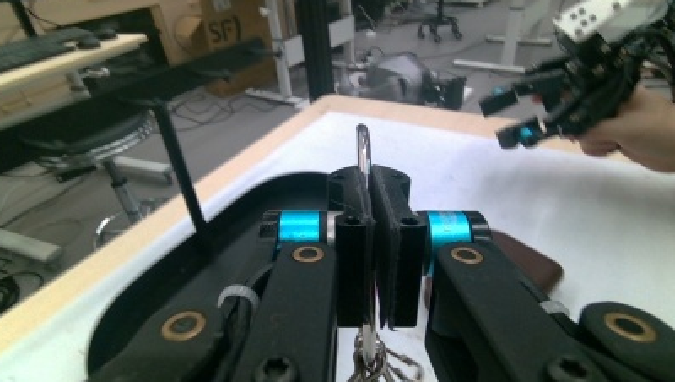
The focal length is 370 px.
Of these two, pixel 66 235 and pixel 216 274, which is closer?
pixel 216 274

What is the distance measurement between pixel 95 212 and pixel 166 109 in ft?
5.146

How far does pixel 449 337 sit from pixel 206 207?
0.432m

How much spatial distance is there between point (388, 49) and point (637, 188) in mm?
2951

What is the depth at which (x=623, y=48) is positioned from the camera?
0.329 meters

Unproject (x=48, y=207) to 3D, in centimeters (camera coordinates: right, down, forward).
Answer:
(-130.3, 7.2, 161.6)

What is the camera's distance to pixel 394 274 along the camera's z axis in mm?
83

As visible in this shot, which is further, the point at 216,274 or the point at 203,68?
the point at 216,274

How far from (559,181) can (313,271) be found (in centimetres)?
45.7

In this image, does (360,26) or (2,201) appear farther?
(360,26)

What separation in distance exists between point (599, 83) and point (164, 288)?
0.451 meters

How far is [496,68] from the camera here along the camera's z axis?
2507mm

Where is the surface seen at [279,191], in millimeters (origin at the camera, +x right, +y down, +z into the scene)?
(-71, 1, 448)

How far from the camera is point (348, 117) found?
0.634m

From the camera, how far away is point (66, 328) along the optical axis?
32.4cm

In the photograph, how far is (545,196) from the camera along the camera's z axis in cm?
41.9

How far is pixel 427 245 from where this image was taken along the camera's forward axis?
3.34 inches

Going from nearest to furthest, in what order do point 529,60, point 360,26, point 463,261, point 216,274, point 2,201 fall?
point 463,261
point 216,274
point 2,201
point 529,60
point 360,26

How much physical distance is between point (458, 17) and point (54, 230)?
3935 mm

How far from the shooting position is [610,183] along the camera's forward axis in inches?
16.82

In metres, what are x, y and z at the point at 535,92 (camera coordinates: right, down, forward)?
(0.215, -0.107, 0.399)

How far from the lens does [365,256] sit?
85 millimetres

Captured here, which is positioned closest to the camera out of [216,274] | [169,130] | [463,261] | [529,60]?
[463,261]
